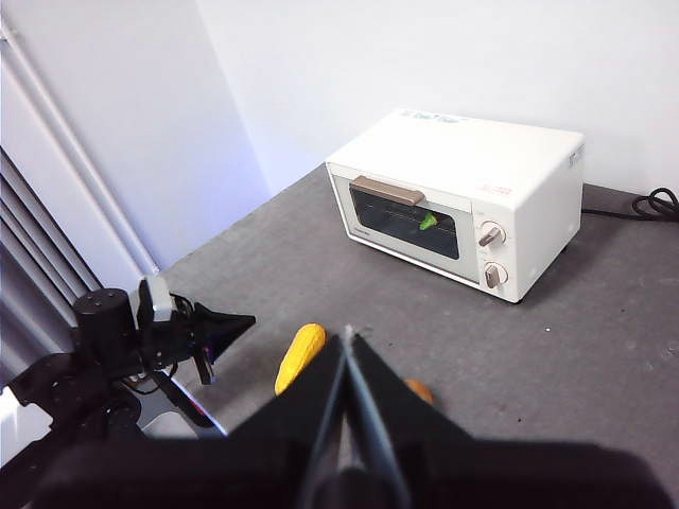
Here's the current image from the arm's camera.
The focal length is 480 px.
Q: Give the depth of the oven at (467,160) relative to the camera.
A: roughly 0.712m
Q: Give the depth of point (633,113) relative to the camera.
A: roughly 0.782m
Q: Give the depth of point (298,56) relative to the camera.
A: roughly 1.244m
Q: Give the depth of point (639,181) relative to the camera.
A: roughly 0.849m
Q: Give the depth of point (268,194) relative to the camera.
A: roughly 1.861m
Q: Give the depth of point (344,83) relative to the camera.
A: roughly 1.189m
